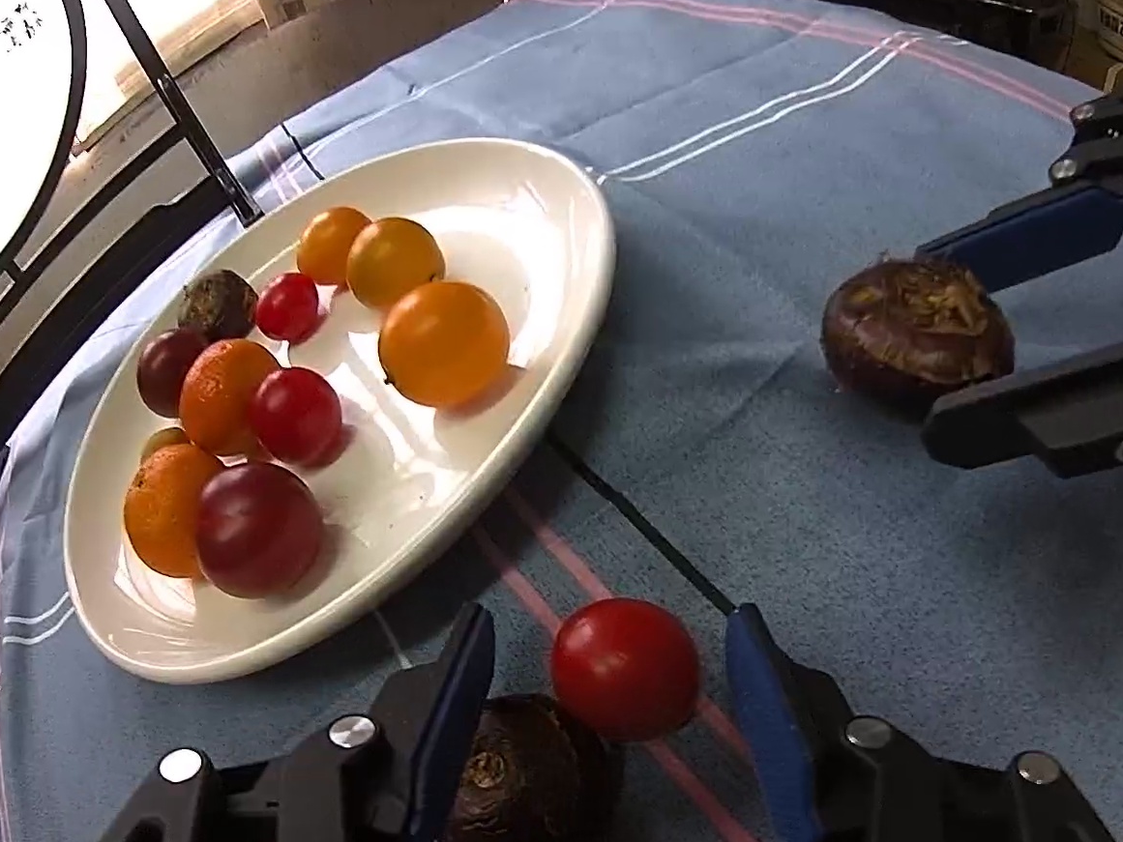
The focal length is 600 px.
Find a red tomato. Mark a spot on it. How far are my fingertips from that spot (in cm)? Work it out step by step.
Where the fingertips would meet: at (605, 627), depth ≈ 13.1 cm
Red tomato: at (623, 658), depth ≈ 10.9 cm
Ahead = object depth - fingertip depth = 10.9 - 13.1 = -2.2 cm
Right of the fingertips ≈ 0.3 cm
Down from the fingertips ≈ 0.1 cm
Distance = √(ahead² + right² + down²) = √((-2.2)² + 0.3² + 0.1²) = 2.2 cm
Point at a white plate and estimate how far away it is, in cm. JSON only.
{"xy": [520, 222], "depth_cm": 22.2}
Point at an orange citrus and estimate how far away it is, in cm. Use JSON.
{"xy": [161, 502], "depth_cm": 14.9}
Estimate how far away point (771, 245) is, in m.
0.199
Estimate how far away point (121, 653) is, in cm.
12.7
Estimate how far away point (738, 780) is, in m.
0.113
